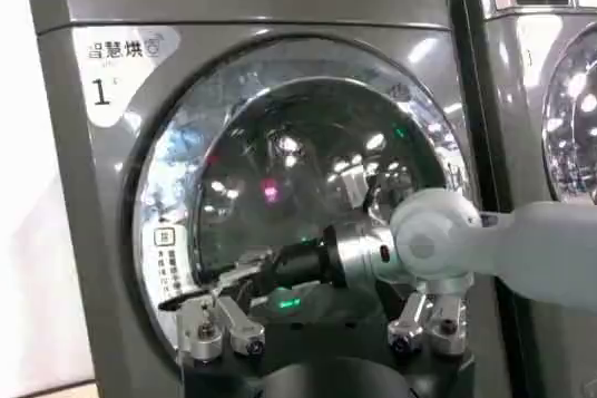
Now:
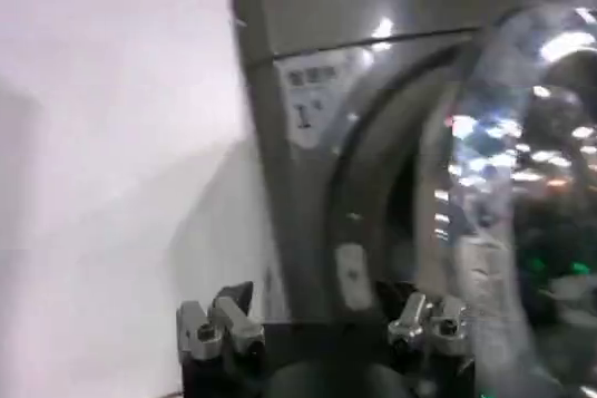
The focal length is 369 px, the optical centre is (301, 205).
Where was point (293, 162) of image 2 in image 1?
[90, 141]
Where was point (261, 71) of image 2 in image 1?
[58, 36]
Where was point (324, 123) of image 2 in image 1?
[125, 101]
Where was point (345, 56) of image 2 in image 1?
[153, 33]
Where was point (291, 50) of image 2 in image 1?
[92, 19]
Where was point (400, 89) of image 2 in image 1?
[211, 75]
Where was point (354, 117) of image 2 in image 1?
[159, 99]
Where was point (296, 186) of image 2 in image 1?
[92, 167]
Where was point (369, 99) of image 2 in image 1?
[175, 82]
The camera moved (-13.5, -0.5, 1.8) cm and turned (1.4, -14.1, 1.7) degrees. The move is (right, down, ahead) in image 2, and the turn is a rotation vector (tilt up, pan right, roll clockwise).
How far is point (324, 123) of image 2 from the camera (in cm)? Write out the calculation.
Match in image 1: (125, 101)
Lens distortion: small
Without the rotation = (125, 101) rotated by (-1.4, 14.1, -1.7) degrees = (225, 122)
Disparity in x = 225 − 324 = -99 px
Pixels from centre = 225 − 301 = -76 px
Depth = (focal length × move right − pixels from centre × move ahead) / disparity = (369 × (-13.5) − (-76) × 1.8) / (-99) = (-4981.5 − (-136.8)) / (-99) = -4844.7 / (-99) = 48.9 cm
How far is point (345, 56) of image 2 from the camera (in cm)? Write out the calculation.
Match in image 1: (153, 33)
Lens distortion: small
Without the rotation = (153, 33) rotated by (-1.4, 14.1, -1.7) degrees = (247, 57)
Disparity in x = 247 − 345 = -98 px
Pixels from centre = 247 − 301 = -54 px
Depth = (focal length × move right − pixels from centre × move ahead) / disparity = (369 × (-13.5) − (-54) × 1.8) / (-98) = (-4981.5 − (-97.2)) / (-98) = -4884.3 / (-98) = 49.8 cm
